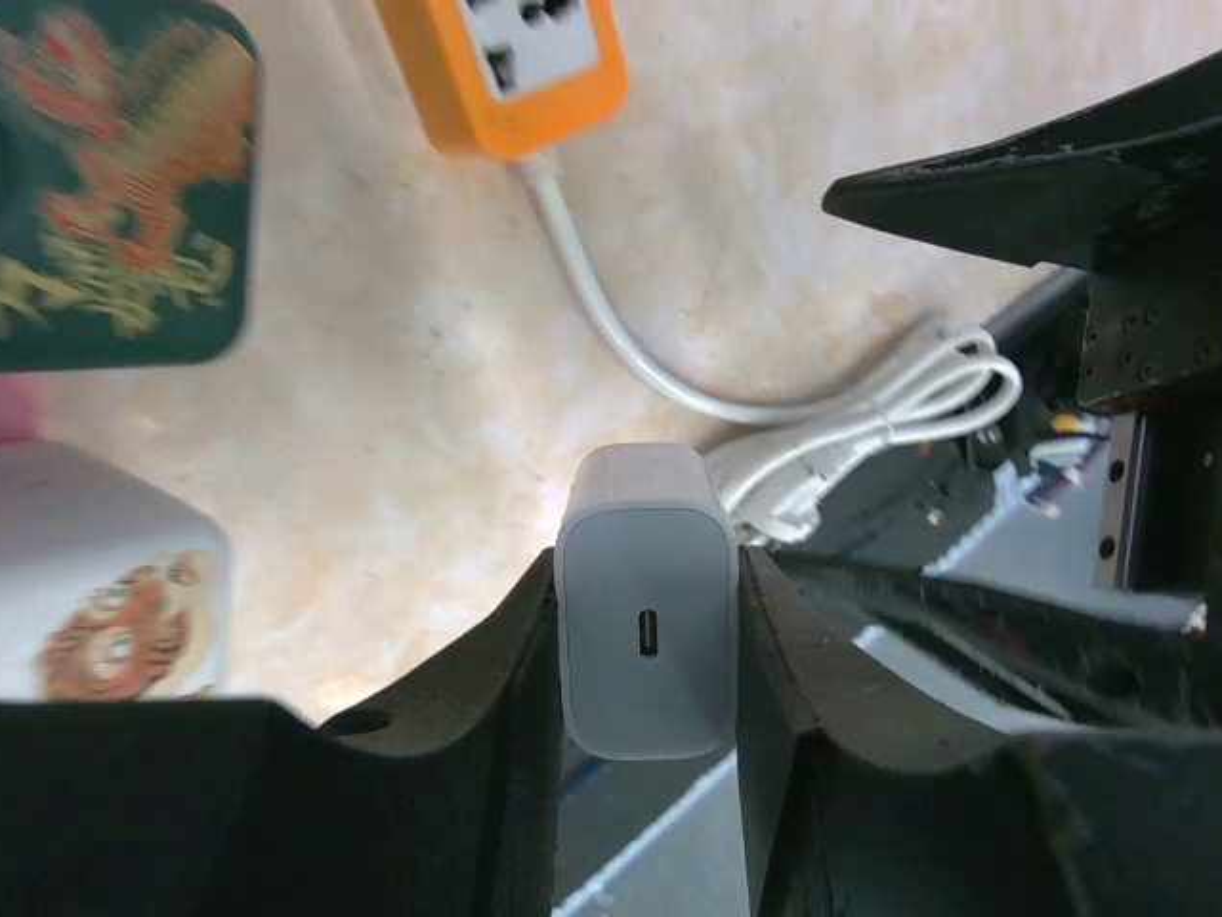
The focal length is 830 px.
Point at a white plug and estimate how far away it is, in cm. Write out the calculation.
Pixel: (646, 553)
Edge pixels: (558, 601), (736, 601)
Size in the image = 736 - 558 = 178 px
True size ~ 2.6 cm
Distance = focal length * true size / size in the image = 830 * 2.6 / 178 = 12.1 cm
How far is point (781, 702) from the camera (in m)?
0.09
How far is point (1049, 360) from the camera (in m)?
0.45
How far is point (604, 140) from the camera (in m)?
0.26
